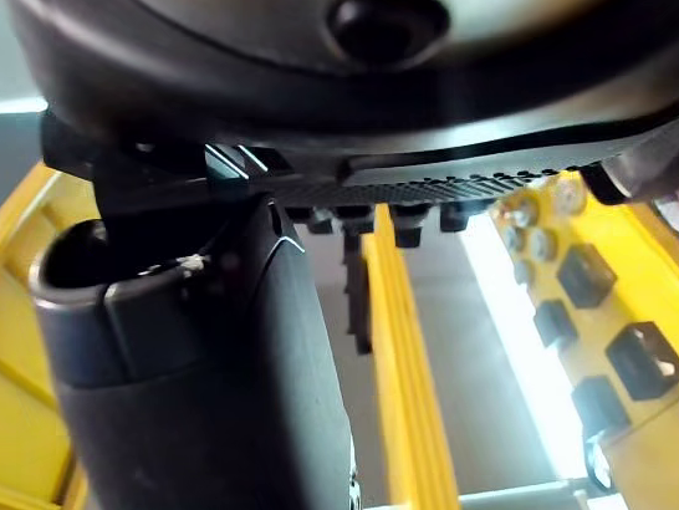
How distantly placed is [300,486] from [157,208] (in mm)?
55

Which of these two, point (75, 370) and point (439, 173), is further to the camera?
point (439, 173)

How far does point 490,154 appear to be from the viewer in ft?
0.23

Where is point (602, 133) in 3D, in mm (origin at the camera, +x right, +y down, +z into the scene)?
(45, -21, 65)

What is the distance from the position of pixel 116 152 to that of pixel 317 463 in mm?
69

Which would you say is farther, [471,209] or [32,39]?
[471,209]

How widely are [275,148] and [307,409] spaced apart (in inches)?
1.95

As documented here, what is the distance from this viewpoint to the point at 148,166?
0.07 meters

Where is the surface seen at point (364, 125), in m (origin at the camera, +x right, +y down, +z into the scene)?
(0.004, -0.021, 0.062)

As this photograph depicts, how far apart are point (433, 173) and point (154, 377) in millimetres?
63

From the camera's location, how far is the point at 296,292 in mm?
79

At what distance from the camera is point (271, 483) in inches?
2.43

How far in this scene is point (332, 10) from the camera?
0.05 metres

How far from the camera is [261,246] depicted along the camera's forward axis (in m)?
0.07

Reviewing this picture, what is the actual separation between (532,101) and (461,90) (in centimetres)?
1.1

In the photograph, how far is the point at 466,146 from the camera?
2.81 inches

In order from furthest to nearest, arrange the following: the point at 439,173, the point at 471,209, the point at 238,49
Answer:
the point at 471,209, the point at 439,173, the point at 238,49

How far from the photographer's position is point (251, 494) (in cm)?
6.0

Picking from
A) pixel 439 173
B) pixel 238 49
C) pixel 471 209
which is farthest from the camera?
pixel 471 209

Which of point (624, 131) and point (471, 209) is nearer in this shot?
point (624, 131)

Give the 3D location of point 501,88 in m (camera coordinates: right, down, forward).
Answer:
(0.025, -0.025, 0.057)

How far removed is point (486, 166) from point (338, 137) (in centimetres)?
3.1

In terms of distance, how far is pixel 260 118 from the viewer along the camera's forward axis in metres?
0.06
